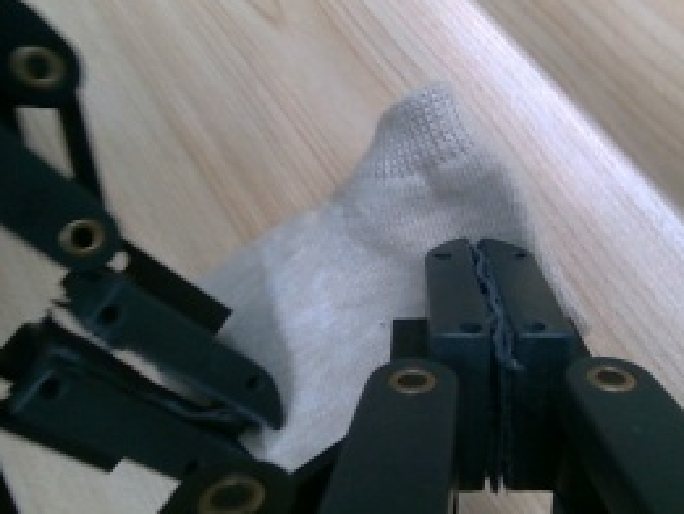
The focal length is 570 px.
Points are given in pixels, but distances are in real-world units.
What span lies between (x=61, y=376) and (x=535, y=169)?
10.2 cm

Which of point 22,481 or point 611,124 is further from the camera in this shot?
point 22,481

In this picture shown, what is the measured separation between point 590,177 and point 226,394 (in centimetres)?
9.1

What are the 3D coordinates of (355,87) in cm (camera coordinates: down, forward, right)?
(-4.4, 15.0, 0.4)

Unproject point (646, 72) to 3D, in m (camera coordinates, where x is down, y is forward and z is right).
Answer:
(-0.044, 0.126, 0.073)

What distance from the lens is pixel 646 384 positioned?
5.7cm

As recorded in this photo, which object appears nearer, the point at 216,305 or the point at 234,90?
the point at 216,305

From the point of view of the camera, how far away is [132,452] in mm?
92

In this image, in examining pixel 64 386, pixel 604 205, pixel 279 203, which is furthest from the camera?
pixel 279 203

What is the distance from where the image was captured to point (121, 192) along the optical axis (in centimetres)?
16.4

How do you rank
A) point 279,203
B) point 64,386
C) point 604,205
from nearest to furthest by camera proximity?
point 64,386, point 604,205, point 279,203

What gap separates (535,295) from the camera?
70mm

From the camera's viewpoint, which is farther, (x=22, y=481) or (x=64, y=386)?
(x=22, y=481)

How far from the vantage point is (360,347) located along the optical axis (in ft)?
0.324

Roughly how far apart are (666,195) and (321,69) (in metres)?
0.093

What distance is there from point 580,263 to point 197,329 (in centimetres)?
8.1

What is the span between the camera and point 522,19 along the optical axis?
5.48 inches

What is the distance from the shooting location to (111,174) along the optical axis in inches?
6.58

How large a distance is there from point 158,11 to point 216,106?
4.0cm

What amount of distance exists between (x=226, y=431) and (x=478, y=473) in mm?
51

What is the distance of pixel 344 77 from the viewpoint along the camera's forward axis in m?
0.151

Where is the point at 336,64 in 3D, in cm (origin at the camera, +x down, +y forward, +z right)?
(-5.2, 15.3, -0.1)

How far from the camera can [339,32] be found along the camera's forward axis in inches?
6.10
